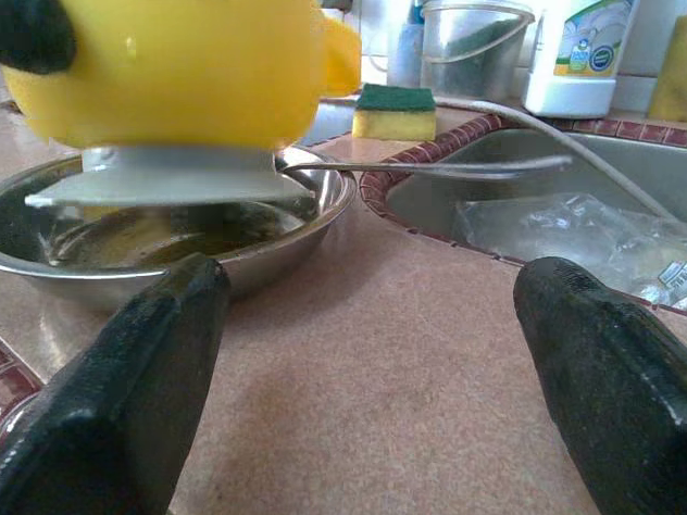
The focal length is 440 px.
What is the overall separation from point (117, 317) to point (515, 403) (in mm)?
100

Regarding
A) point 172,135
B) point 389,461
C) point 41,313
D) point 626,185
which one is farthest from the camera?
point 626,185

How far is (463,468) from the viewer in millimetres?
101

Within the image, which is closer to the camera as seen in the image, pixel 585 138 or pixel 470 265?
pixel 470 265

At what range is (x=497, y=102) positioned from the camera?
467 mm

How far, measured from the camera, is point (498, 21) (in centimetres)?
43.0

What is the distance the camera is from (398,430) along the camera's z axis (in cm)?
11.0

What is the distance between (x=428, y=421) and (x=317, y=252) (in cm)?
9.5

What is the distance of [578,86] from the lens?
16.40 inches

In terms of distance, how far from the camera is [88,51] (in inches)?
4.38

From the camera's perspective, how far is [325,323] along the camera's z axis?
14.8cm

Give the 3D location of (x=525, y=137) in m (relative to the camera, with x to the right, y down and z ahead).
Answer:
(0.186, -0.123, 0.444)

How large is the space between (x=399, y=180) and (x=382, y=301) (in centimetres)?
16.7

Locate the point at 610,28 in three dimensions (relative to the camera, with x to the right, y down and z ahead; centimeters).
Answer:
(24.3, -20.8, 39.2)

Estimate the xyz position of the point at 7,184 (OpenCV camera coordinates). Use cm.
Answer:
(-13.1, -2.9, 16.9)

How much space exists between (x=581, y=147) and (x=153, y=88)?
41.5 cm

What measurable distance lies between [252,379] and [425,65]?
0.445 metres

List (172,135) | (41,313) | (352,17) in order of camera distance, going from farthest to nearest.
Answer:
(352,17), (41,313), (172,135)

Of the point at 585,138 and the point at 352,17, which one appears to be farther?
the point at 352,17

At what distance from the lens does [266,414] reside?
0.114m

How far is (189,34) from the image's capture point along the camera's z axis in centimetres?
11.5

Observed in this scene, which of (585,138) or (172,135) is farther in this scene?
(585,138)

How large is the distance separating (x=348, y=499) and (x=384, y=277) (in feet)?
0.299
